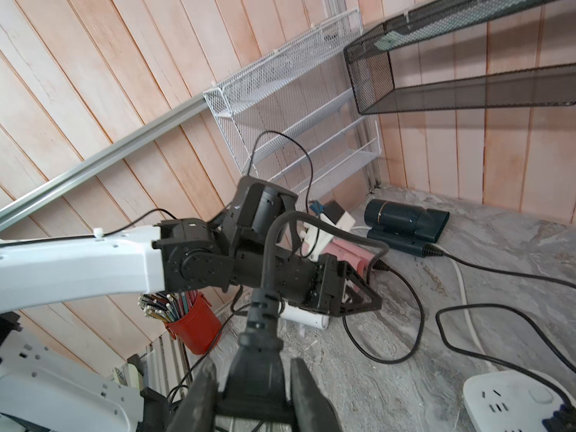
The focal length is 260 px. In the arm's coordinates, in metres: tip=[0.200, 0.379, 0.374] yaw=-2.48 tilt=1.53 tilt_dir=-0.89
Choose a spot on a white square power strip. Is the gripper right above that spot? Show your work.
White square power strip: pixel (510, 404)
Going straight down, the gripper lands at: (257, 373)
Offset right in the image ≈ 0.170 m
Offset up in the image ≈ 0.109 m, after correcting for the viewing angle (in raw pixels, the point is below the landing spot)
Image right, in the arm's axes = (cos(yaw), sin(yaw)) = (cos(-2.48), sin(-2.48)) = (-0.789, -0.614)
Image up, in the arm's axes = (-sin(yaw), cos(yaw)) = (0.614, -0.789)
Move = offset right × image right + offset up × image up = 0.170 × (-0.789, -0.614) + 0.109 × (0.614, -0.789) = (-0.067, -0.190) m
New position = tip + move = (0.200, 0.379) + (-0.067, -0.190) = (0.133, 0.189) m
Length of the move = √((-0.067)² + (-0.190)²) = 0.201 m
Lined up (within 0.02 m)? 0.201 ≥ 0.02, so no
